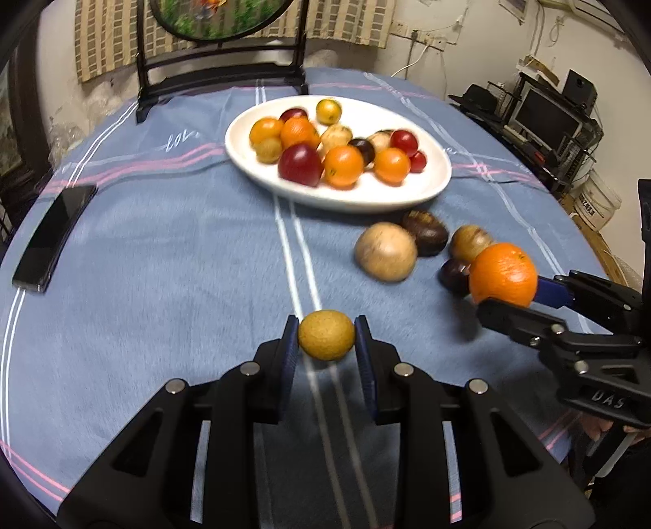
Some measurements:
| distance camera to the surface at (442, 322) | 0.164 m. |
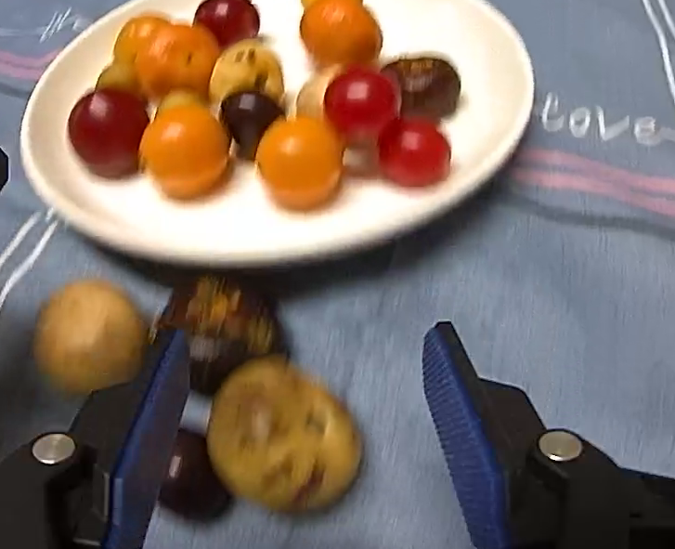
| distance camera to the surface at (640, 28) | 0.316 m. |
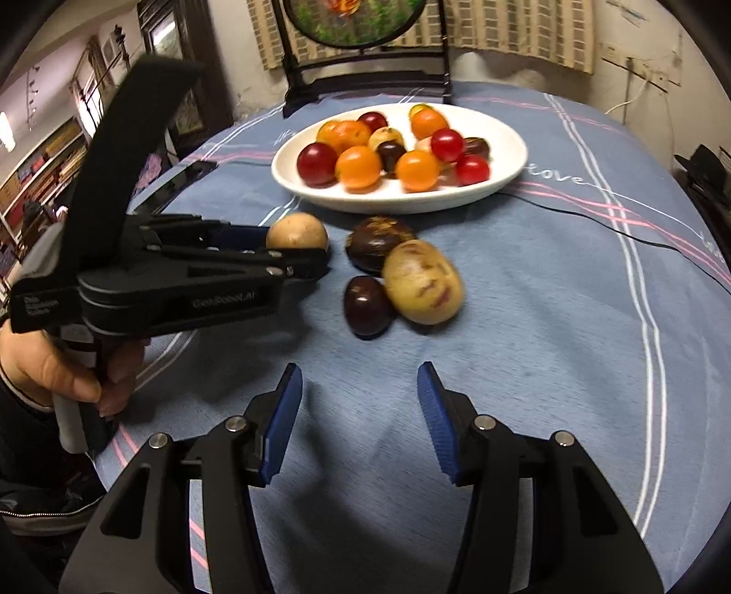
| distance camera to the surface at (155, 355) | 0.165 m. |
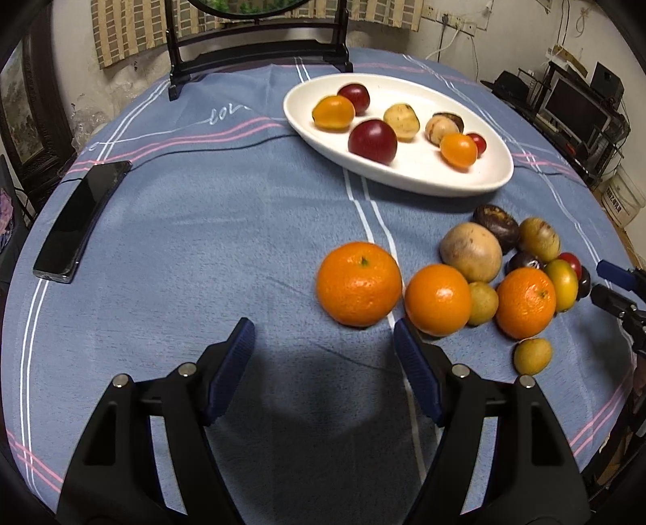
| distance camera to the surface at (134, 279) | 0.136 m. |
